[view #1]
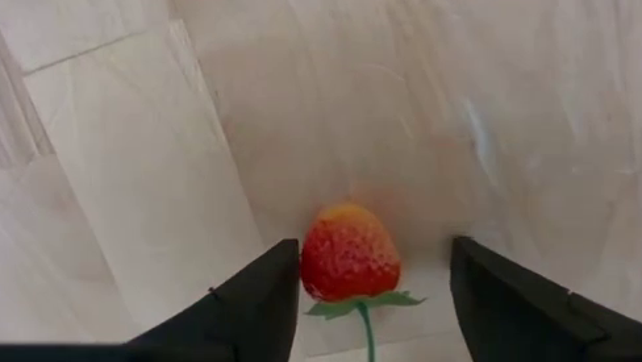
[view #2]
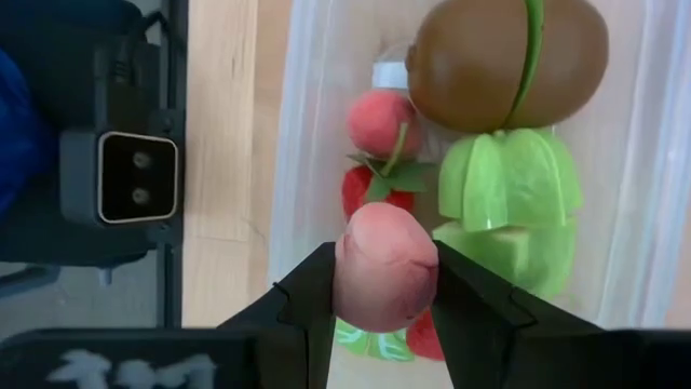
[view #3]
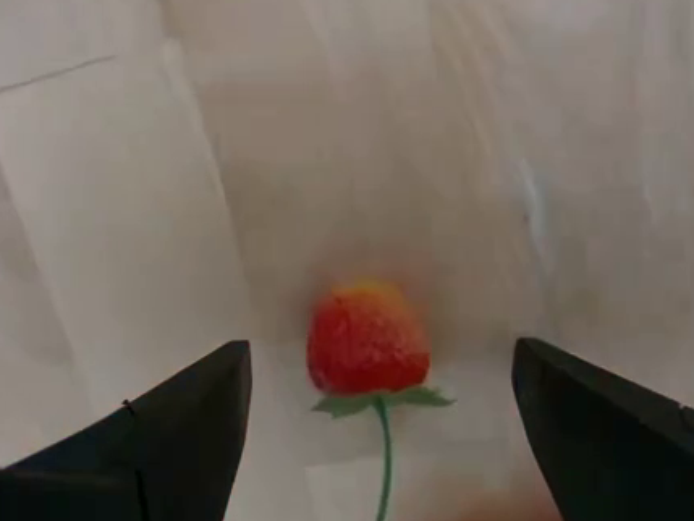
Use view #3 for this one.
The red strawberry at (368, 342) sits ten centimetres from the camera.
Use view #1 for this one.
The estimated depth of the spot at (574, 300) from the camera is seven centimetres.
